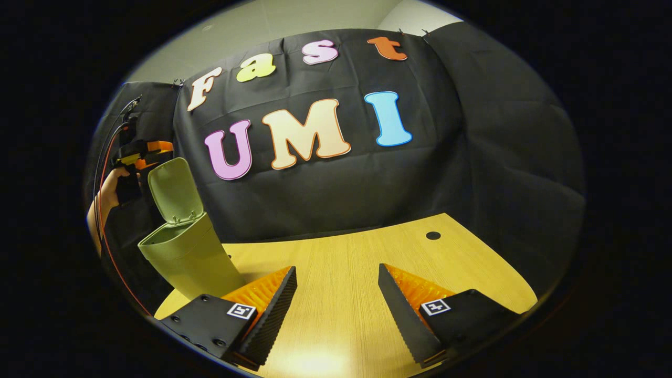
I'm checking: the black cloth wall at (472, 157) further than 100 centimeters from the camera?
No.

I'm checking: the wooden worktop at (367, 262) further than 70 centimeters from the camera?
No.

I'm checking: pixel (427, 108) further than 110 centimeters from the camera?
No.

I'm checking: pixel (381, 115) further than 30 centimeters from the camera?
Yes.

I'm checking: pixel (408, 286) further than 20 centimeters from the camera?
No.

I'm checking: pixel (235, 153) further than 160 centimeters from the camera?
No.

